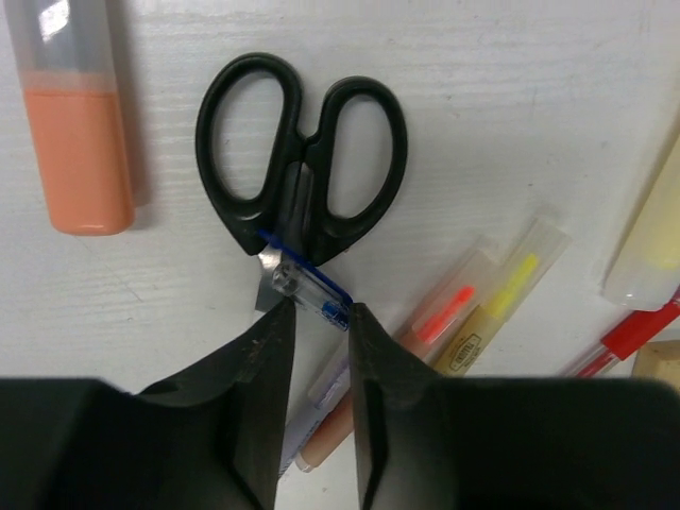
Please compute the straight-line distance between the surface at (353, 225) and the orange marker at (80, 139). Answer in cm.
8.3cm
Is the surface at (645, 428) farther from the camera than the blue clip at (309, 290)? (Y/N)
N
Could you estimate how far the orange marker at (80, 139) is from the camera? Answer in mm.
112mm
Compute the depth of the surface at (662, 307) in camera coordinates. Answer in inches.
6.1in
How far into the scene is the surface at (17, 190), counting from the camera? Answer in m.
0.132m
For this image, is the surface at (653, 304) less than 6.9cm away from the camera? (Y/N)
N
